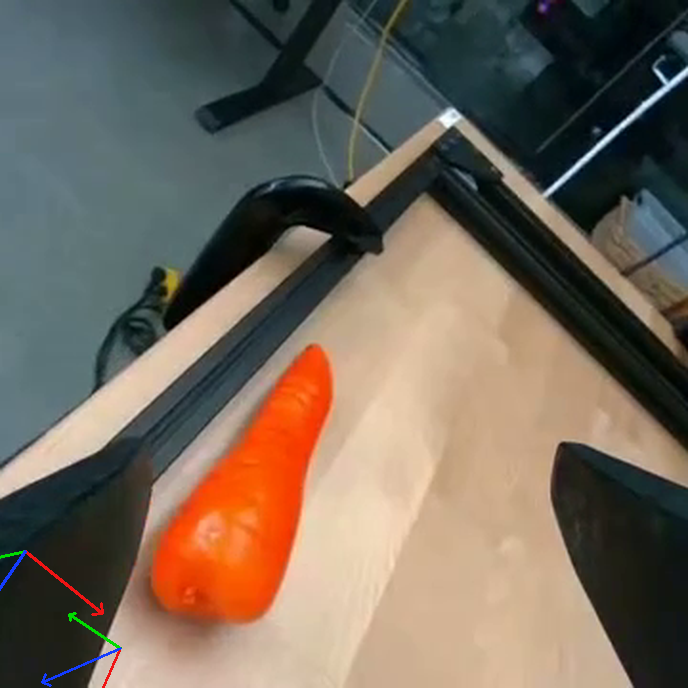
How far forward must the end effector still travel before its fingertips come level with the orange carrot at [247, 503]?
About 2.9 inches, forward only.
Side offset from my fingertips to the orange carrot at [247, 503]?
Approximately 1.0 inches left.
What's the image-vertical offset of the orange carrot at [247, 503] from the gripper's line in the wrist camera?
Should be 2.3 inches down.
